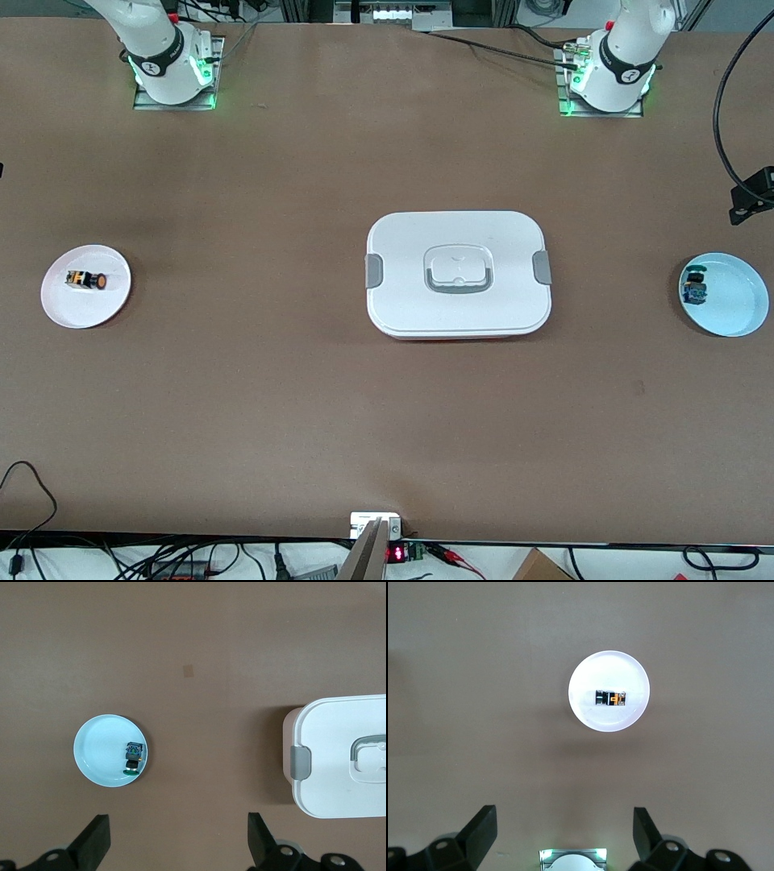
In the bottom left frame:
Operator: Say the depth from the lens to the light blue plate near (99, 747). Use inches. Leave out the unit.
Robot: 23
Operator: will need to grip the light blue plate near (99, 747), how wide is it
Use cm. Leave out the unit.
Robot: 19
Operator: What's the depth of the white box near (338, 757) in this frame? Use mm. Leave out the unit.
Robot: 433
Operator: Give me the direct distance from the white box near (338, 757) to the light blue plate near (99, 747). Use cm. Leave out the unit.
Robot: 54
